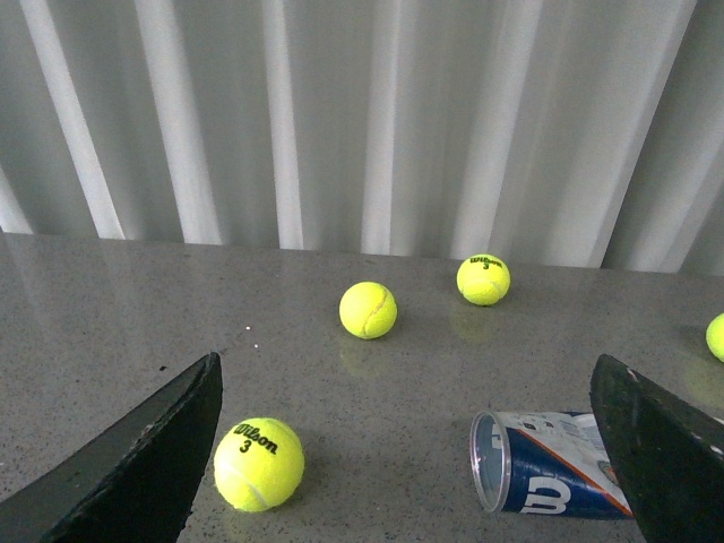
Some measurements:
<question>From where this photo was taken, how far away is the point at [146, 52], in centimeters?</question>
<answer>57.4 cm</answer>
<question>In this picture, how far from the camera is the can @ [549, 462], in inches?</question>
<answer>12.1 in</answer>
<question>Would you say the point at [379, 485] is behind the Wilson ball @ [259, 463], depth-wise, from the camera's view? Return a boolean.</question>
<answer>true</answer>
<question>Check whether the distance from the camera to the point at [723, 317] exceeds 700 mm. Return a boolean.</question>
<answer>false</answer>
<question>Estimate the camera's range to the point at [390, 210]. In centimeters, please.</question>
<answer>67.4 cm</answer>
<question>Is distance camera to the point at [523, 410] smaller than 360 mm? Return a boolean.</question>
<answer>false</answer>
